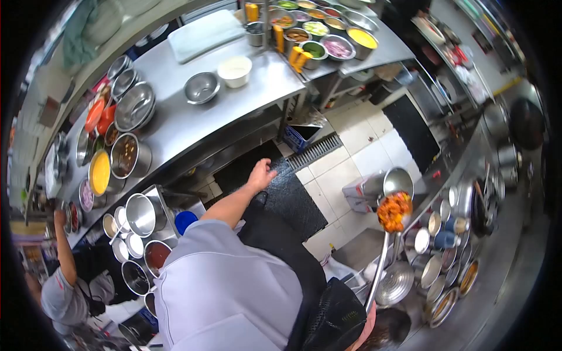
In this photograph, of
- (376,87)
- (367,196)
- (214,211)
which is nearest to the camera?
(214,211)

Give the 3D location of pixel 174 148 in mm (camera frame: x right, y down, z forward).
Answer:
(-434, -104, 643)

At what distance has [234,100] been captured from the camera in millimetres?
704

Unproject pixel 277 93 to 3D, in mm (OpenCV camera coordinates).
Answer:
(-15, -333, 688)

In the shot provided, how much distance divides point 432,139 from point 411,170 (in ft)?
2.092

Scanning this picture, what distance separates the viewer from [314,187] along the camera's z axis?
152.6cm

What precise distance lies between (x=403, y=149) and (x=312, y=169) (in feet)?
3.613

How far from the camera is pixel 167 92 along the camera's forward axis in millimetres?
666

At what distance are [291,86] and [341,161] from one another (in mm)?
1054

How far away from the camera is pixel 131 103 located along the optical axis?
1.771 feet

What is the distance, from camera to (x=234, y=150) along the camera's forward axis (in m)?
1.271

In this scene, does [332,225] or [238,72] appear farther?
[332,225]

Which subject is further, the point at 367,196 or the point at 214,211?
the point at 367,196

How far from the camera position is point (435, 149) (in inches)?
64.54

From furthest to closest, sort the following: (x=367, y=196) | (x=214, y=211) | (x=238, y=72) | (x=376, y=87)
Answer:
(x=376, y=87) > (x=367, y=196) > (x=238, y=72) > (x=214, y=211)

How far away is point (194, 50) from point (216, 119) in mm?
414

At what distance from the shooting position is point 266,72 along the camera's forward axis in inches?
28.80

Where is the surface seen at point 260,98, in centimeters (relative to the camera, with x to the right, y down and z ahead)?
(-8.3, -30.7, 68.6)

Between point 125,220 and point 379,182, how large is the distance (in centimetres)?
147.6

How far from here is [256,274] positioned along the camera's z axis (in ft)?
0.591

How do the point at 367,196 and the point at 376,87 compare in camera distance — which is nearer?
the point at 367,196

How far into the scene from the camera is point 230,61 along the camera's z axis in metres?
0.643

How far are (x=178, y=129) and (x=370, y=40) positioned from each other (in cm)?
102.4
